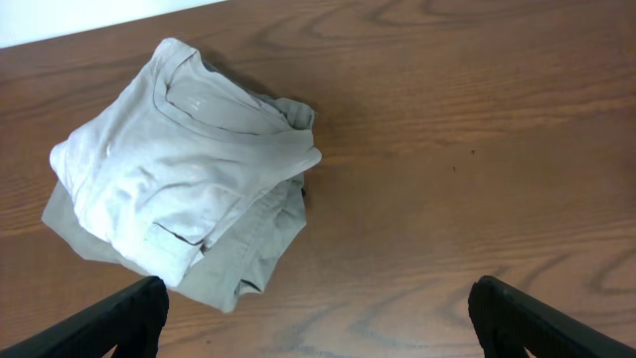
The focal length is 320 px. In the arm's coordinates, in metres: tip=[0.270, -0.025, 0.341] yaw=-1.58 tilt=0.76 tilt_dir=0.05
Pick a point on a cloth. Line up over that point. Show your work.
Cloth: at (169, 167)
Where the gripper would land: (333, 282)
Gap right in the image ≈ -0.153 m
Gap up in the image ≈ 0.104 m
Image right, in the arm's axes = (cos(yaw), sin(yaw)) = (cos(-1.58), sin(-1.58)) = (-0.009, -1.000)
Image up, in the arm's axes = (-sin(yaw), cos(yaw)) = (1.000, -0.009)
Move = gap right × image right + gap up × image up = -0.153 × (-0.009, -1.000) + 0.104 × (1.000, -0.009) = (0.105, 0.152) m
Target = tip + move = (0.270, -0.025) + (0.105, 0.152) = (0.375, 0.127) m
Length of the move = √(0.105² + 0.152²) = 0.185 m
Lined up to begin with (within 0.02 m)? 0.185 ≥ 0.02, so no
